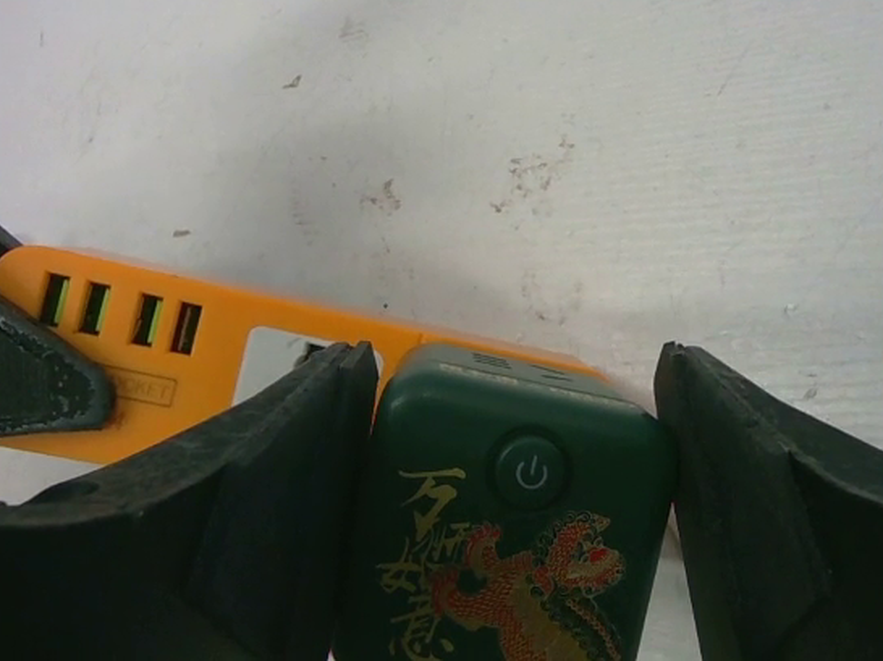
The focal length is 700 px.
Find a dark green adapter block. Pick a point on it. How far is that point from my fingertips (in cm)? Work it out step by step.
Where the fingertips would meet: at (512, 358), depth: about 14.9 cm
Dark green adapter block: at (519, 466), depth: about 12.1 cm
Forward = object depth - fingertip depth = 12.1 - 14.9 = -2.8 cm
Right of the fingertips: about 0.2 cm
Down from the fingertips: about 1.5 cm
Total distance = sqrt(forward^2 + right^2 + down^2) = sqrt((-2.8)^2 + 0.2^2 + 1.5^2) = 3.2 cm
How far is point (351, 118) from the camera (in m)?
0.314
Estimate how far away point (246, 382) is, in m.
0.173
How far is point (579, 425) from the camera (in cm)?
12.4
